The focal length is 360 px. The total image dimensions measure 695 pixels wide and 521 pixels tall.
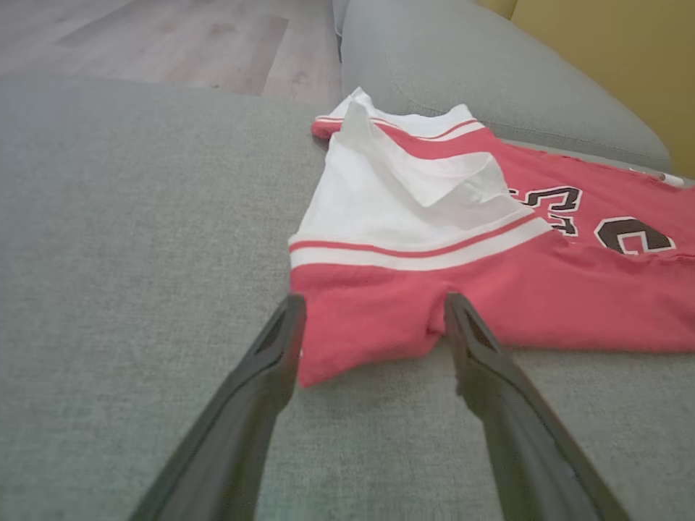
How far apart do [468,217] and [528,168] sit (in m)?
0.132

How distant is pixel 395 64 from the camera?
0.608 meters

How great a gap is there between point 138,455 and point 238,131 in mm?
224

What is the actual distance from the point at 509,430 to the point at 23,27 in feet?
6.321

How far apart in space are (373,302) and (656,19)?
1.003 metres

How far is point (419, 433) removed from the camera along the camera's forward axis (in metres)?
0.133

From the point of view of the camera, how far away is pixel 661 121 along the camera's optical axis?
657mm

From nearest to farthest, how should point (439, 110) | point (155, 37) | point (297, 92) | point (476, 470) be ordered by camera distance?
point (476, 470) → point (439, 110) → point (297, 92) → point (155, 37)

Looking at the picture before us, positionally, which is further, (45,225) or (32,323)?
(45,225)

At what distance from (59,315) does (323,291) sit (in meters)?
0.107

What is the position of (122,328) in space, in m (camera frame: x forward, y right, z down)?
(0.147, -0.091, 0.028)

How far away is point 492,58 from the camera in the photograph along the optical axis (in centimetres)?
63.1

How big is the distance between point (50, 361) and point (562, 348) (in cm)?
22.0

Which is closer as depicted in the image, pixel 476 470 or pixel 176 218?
pixel 476 470

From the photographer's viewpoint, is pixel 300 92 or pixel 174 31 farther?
pixel 174 31

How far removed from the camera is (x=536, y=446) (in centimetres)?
5.9

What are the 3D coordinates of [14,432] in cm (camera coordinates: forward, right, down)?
(11.7, -11.1, 5.7)

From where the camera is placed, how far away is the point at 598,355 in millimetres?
168

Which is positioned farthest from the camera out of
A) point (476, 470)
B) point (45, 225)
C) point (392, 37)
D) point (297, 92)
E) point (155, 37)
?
point (155, 37)

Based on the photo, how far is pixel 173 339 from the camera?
5.74 inches

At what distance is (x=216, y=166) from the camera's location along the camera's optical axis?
0.762 ft

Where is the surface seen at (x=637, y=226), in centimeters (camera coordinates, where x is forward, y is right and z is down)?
(23.1, 20.4, -2.4)

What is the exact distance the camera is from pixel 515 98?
547 millimetres
